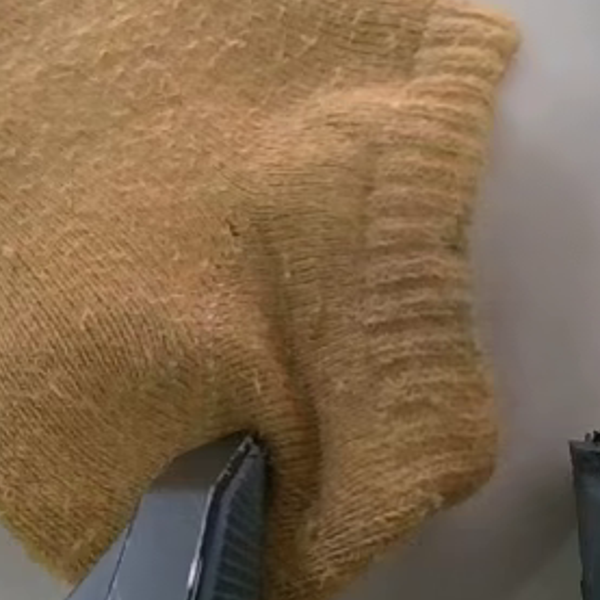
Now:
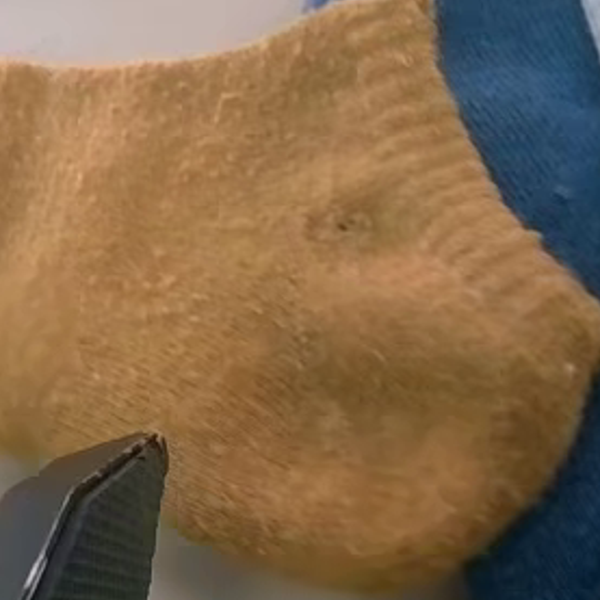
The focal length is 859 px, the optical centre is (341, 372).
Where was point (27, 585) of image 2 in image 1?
on the gripper
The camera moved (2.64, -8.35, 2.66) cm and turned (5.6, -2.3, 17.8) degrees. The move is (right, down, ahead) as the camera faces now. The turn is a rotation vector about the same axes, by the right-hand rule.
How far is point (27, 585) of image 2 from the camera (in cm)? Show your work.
Same point in image 1: it moves with the camera, so can't triangulate
Estimated depth ≈ 6.5 cm
